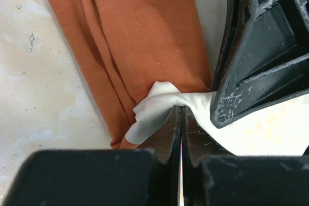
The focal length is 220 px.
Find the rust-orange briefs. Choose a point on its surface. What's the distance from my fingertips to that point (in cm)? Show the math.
Where the fingertips would meet: at (181, 112), depth ≈ 14.9 cm
Rust-orange briefs: at (136, 33), depth ≈ 14.9 cm
Ahead = object depth − fingertip depth = 14.9 − 14.9 = 0.0 cm
Right of the fingertips ≈ -3.1 cm
Down from the fingertips ≈ -5.4 cm
Distance = √(ahead² + right² + down²) = √(0.0² + (-3.1)² + (-5.4)²) = 6.2 cm
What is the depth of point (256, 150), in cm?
20.0
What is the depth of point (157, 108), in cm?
14.1
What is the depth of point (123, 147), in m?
0.142
